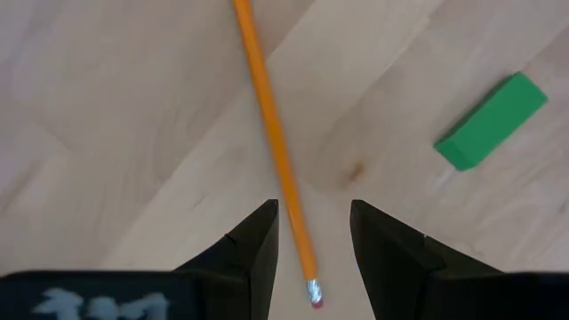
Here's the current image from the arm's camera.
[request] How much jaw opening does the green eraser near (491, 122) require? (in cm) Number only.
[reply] 2.1
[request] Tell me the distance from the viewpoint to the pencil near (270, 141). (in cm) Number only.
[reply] 15.0
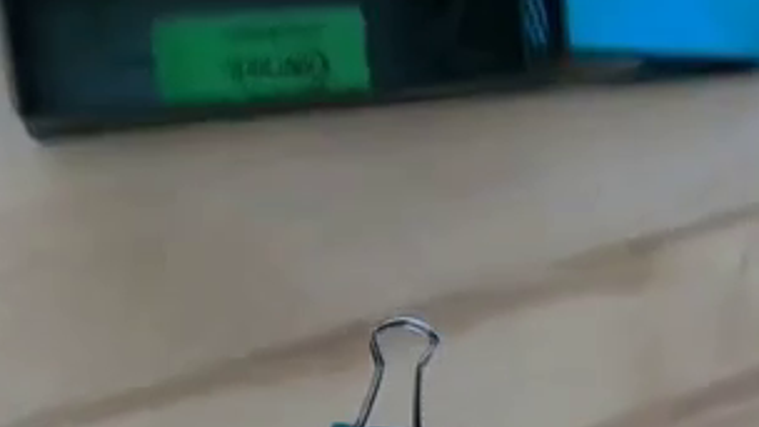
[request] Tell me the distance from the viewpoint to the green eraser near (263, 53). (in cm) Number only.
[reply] 18.0
